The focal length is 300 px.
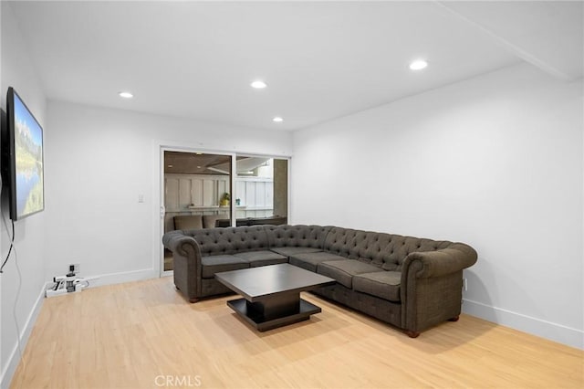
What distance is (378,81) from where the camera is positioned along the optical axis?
336 cm

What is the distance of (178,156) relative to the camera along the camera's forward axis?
505cm

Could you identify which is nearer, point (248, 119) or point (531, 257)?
point (531, 257)

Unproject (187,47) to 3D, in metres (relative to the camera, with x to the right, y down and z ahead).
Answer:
(-0.88, -1.24, 2.55)

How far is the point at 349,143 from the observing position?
482 centimetres

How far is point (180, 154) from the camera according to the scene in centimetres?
505

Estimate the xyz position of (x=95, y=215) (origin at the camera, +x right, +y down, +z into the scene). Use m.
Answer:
(-2.78, 0.29, 4.29)

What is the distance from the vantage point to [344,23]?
7.22 ft

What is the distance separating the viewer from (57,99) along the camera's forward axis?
400 centimetres

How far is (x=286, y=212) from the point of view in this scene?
6168 millimetres

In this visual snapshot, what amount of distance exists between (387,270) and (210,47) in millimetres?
2924

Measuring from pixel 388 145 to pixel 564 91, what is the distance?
1.87 m

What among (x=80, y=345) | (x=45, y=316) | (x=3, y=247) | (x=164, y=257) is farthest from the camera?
(x=164, y=257)

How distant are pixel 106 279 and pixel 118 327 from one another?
1.68 meters

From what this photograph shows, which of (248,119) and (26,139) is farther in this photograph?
(248,119)

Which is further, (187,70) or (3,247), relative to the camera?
(187,70)

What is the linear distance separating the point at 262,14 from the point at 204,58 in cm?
91

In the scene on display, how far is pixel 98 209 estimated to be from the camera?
4309mm

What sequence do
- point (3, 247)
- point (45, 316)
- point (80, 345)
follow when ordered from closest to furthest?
point (3, 247) < point (80, 345) < point (45, 316)

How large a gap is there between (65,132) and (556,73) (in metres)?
5.49

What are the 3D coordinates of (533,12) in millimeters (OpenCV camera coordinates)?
(1371, -1034, 1722)

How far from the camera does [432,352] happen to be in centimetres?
250

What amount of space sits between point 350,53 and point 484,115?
1.62 metres
